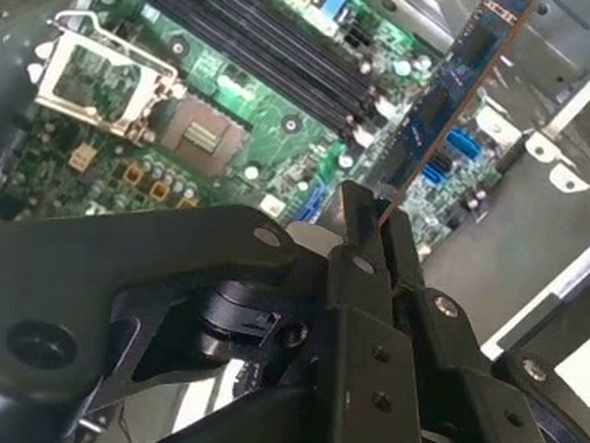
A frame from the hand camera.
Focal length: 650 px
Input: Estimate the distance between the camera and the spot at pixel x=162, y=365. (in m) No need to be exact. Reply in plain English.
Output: From the lens, the spot at pixel x=162, y=365 is about 0.10 metres away.
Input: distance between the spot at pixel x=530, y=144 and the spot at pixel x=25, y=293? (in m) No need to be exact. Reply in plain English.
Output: A straight line from the spot at pixel x=530, y=144 to the spot at pixel x=25, y=293 would be 0.19 metres long.
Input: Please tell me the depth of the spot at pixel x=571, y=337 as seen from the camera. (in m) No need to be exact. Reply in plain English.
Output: In this image, the depth of the spot at pixel x=571, y=337 is roughly 0.24 metres.
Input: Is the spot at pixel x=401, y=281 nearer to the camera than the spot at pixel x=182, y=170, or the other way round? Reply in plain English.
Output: Of the spot at pixel x=182, y=170 and the spot at pixel x=401, y=281, the one in front from the camera's view is the spot at pixel x=401, y=281.
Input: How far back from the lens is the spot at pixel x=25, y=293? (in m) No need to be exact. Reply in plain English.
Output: The depth of the spot at pixel x=25, y=293 is 0.08 metres.
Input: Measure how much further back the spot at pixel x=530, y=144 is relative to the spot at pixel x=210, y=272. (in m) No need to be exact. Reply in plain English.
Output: Measured from the camera, the spot at pixel x=530, y=144 sits behind the spot at pixel x=210, y=272 by 0.12 metres.
